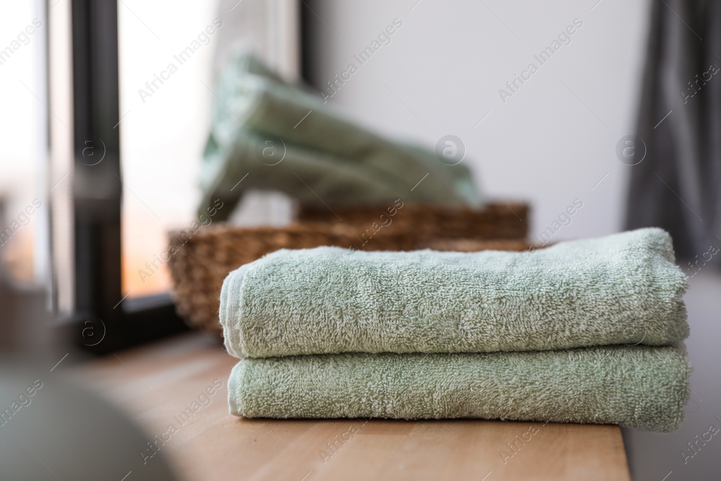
Q: Ranking the wicker basket located at x=359, y=234 and the stack of folded towel located at x=461, y=333 by distance from the camera, which comes out farther?
A: I think the wicker basket.
Q: What's the span of the stack of folded towel located at x=461, y=333 along its longest direction? I need it in centimetres. A rough figure will do.
A: 32 cm end to end.
Q: If I set the wicker basket located at x=359, y=234 beside the bottom folded towel located at x=469, y=388, which one is bigger?
A: The wicker basket, I'd say.
Q: Longest visible extent of the top folded towel located at x=458, y=300? I need it in centimetres. A rough figure will do.
A: It's about 32 cm long.
